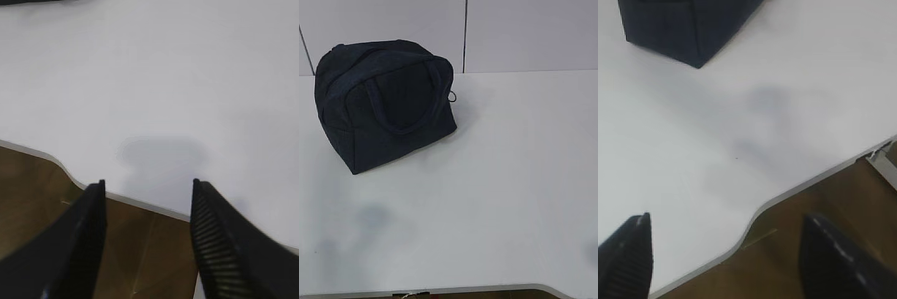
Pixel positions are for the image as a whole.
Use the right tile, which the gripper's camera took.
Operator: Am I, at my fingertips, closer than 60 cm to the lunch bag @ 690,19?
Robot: yep
